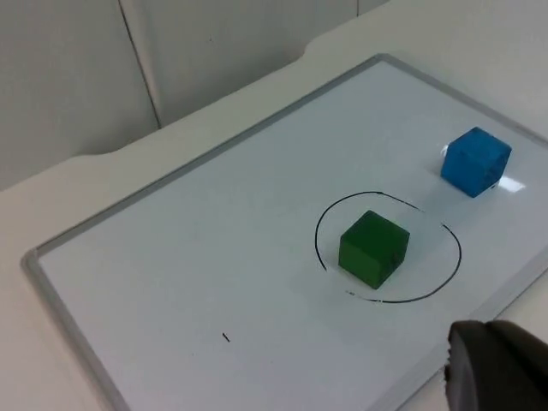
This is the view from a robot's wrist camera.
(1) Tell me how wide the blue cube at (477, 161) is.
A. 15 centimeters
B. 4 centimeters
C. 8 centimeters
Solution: C
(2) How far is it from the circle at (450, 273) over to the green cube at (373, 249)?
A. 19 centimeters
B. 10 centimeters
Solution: B
